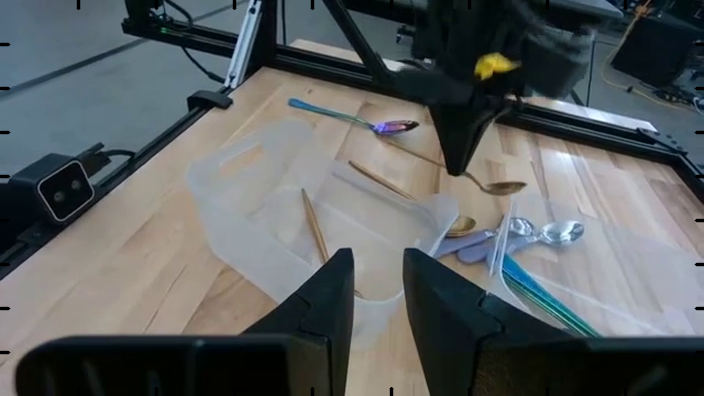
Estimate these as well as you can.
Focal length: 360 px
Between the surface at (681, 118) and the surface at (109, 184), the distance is 449.9 centimetres.
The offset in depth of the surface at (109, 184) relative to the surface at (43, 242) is 6.5 centimetres.
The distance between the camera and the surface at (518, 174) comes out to 52.1 centimetres.
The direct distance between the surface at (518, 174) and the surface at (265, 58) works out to 48.4 centimetres.
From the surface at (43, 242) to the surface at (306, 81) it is 46.4 centimetres.
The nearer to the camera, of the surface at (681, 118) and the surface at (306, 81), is the surface at (306, 81).
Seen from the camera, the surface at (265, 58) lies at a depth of 65.8 centimetres.
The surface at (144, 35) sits 68.3 centimetres from the camera.
